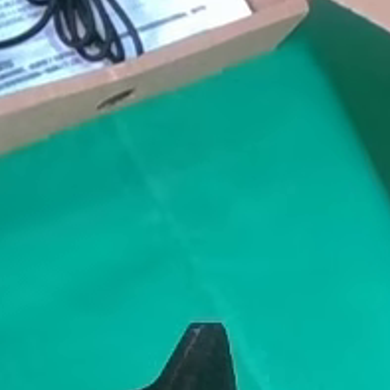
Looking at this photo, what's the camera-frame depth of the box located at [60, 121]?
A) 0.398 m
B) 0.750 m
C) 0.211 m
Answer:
A
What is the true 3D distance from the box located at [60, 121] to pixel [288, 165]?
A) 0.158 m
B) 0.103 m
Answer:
B
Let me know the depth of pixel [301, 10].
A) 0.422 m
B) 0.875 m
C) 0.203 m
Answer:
A
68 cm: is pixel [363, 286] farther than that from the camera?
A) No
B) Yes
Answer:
A
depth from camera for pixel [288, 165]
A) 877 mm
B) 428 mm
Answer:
B
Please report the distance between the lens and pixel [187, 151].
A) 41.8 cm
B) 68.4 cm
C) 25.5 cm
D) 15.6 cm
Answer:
A
